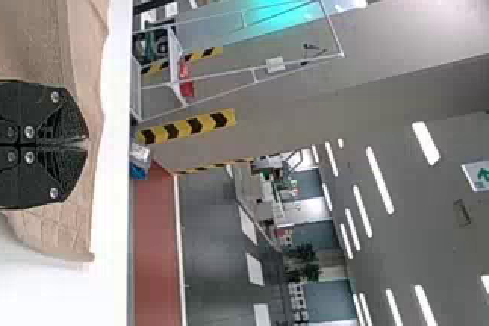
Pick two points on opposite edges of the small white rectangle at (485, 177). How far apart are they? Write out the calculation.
Real span ≈ 23.3 cm
Endpoints: (483, 160), (488, 190)
Apparent span = √((488 - 483)² + (190 - 160)²) = 30 px
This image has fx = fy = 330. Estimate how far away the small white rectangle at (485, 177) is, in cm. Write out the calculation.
Distance from the camera = focal length · real span / apparent span = 330 · 23.3 / 30 = 256.3 cm
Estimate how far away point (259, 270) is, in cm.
746.4
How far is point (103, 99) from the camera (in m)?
0.562
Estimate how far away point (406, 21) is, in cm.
222.3
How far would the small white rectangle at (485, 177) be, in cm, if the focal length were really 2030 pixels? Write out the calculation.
Distance from the camera = focal length · real span / apparent span = 2030 · 23.3 / 30 = 1576.6 cm
